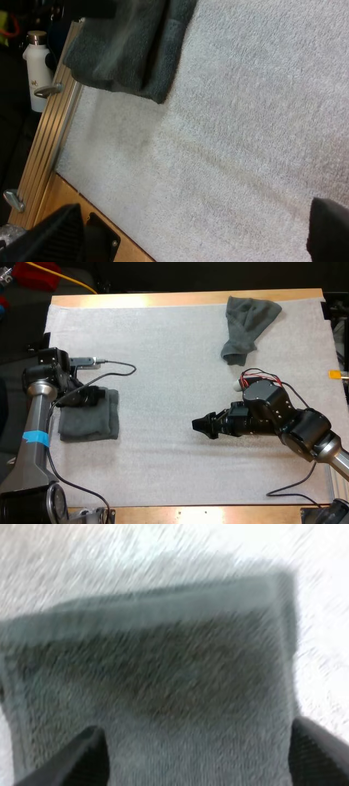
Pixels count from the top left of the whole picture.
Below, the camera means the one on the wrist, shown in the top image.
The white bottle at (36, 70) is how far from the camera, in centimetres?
86.5 cm
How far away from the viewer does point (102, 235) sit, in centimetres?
52.8 cm
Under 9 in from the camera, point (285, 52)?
nope
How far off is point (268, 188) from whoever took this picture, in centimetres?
34.6 cm
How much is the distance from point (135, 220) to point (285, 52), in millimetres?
304 mm
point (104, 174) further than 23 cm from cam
yep
